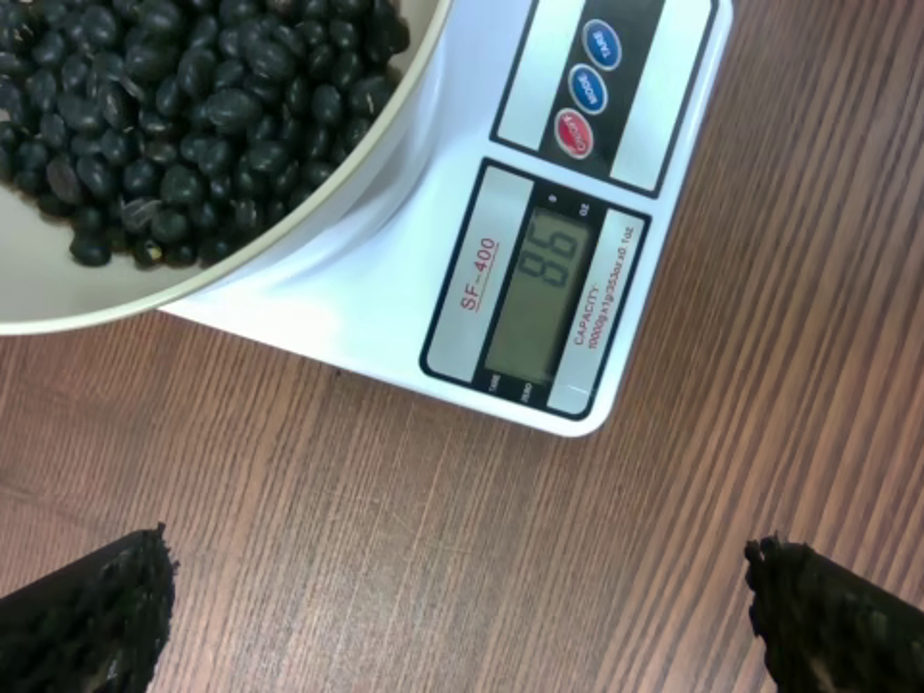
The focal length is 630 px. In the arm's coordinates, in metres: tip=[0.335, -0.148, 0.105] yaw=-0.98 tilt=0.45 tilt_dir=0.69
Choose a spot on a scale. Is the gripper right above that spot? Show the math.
Scale: at (464, 295)
Where the gripper would land: (491, 446)
Offset right in the picture ≈ -0.008 m
Offset up in the picture ≈ 0.049 m
Picture right, in the arm's axes = (cos(yaw), sin(yaw)) = (cos(-0.98), sin(-0.98)) = (0.557, -0.830)
Picture up, in the arm's axes = (-sin(yaw), cos(yaw)) = (0.830, 0.557)
Move = offset right × picture right + offset up × picture up = -0.008 × (0.557, -0.830) + 0.049 × (0.830, 0.557) = (0.036, 0.034) m
New position = tip + move = (0.335, -0.148) + (0.036, 0.034) = (0.371, -0.114) m
Distance to move = √(0.036² + 0.034²) = 0.050 m
Lined up (within 0.02 m)? 0.050 ≥ 0.02, so no
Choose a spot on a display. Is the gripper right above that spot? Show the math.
Display: at (545, 280)
Where the gripper would land: (491, 446)
Offset right in the picture ≈ 0.017 m
Offset up in the picture ≈ 0.054 m
Picture right, in the arm's axes = (cos(yaw), sin(yaw)) = (cos(-0.98), sin(-0.98)) = (0.557, -0.830)
Picture up, in the arm's axes = (-sin(yaw), cos(yaw)) = (0.830, 0.557)
Move = offset right × picture right + offset up × picture up = 0.017 × (0.557, -0.830) + 0.054 × (0.830, 0.557) = (0.054, 0.016) m
New position = tip + move = (0.335, -0.148) + (0.054, 0.016) = (0.389, -0.132) m
Distance to move = √(0.054² + 0.016²) = 0.056 m
Lined up (within 0.02 m)? 0.056 ≥ 0.02, so no
